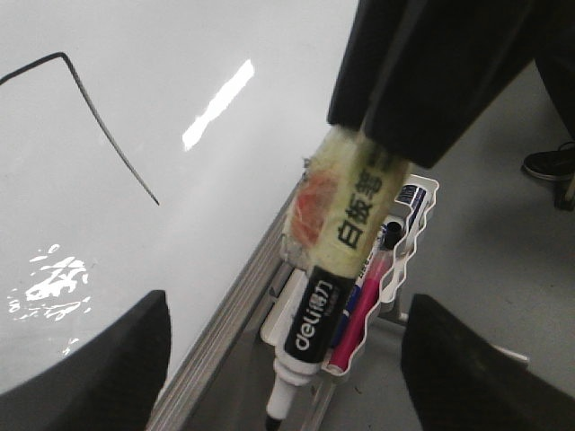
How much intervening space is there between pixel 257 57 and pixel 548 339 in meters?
1.097

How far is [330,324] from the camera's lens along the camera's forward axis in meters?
0.125

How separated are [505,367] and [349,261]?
0.050 metres

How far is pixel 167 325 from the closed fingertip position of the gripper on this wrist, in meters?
0.030

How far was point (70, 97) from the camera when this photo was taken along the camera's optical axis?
0.751 feet

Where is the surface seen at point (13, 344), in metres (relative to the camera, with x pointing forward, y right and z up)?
(0.193, -0.119, -0.063)

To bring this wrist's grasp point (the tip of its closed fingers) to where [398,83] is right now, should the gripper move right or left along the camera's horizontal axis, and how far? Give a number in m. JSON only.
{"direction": "right", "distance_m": 0.027}

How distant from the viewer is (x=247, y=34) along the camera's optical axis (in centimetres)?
30.6

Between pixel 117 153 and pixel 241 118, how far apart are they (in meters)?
0.084

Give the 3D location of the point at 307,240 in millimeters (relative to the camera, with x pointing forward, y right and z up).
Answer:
(130, 6, -13)

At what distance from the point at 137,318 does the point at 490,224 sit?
1.363 metres

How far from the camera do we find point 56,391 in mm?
68

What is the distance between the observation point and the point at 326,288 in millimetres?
125

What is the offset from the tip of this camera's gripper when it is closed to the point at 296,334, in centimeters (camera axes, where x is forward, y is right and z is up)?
(0.9, 0.3, -0.6)

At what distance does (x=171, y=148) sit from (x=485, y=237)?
1.211 m

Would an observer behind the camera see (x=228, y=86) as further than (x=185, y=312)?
Yes

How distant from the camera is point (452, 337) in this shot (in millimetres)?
91

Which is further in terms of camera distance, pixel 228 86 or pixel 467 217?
pixel 467 217

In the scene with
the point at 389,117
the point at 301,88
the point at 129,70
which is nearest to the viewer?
the point at 389,117

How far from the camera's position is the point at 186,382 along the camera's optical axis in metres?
0.229

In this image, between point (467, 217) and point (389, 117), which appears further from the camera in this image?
point (467, 217)

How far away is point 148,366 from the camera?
9.6cm

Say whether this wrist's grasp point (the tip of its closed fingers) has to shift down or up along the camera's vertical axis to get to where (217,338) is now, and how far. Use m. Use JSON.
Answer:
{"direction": "down", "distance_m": 0.045}

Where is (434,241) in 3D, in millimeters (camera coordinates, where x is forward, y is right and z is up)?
(1294, 426, -129)

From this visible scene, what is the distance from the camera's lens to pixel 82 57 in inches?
9.34

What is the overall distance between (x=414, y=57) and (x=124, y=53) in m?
0.197

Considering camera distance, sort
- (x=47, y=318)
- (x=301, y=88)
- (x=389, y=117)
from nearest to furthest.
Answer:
1. (x=389, y=117)
2. (x=47, y=318)
3. (x=301, y=88)
